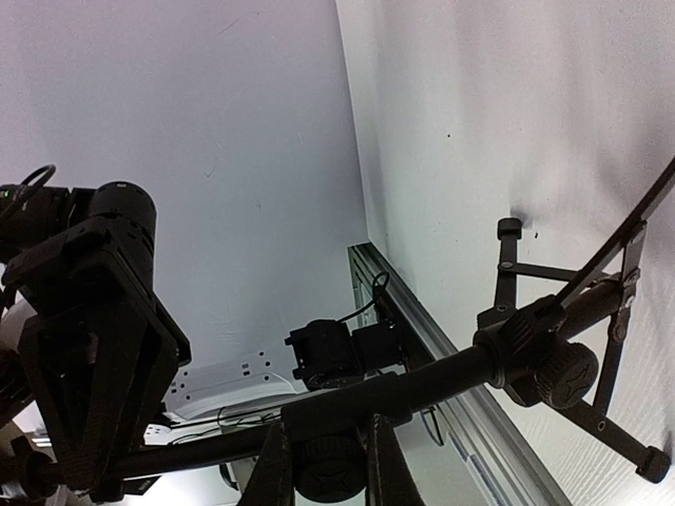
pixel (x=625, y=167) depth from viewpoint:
121 mm
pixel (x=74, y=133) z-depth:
435 mm
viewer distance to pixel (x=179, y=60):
436 mm
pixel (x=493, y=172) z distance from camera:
229 mm
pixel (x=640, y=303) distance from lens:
127 mm
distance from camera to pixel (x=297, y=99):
499 mm
